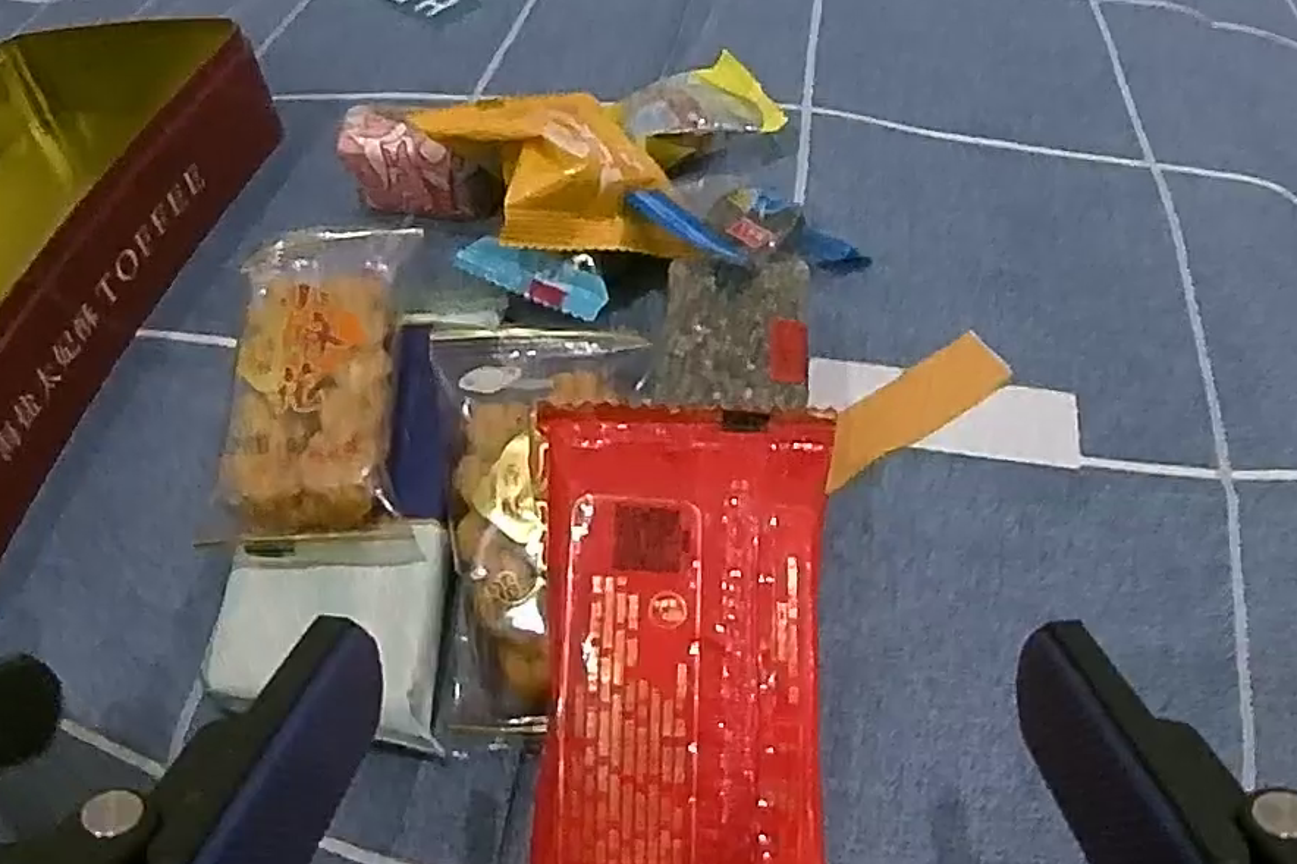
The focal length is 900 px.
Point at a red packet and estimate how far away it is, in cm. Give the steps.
Position in the image: (691, 650)
Opposite edges: (550, 681), (817, 681)
Apparent span = 817 − 550 = 267 px
Physical span ≈ 5.1 cm
Distance = focal length × physical span / apparent span = 900 × 5.1 / 267 = 17.2 cm
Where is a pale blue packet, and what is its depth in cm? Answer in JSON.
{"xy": [272, 605], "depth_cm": 18.2}
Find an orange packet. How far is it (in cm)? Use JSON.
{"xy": [564, 178], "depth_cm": 22.0}
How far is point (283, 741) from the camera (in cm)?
7.9
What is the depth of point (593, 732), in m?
0.157
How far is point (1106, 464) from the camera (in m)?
0.213
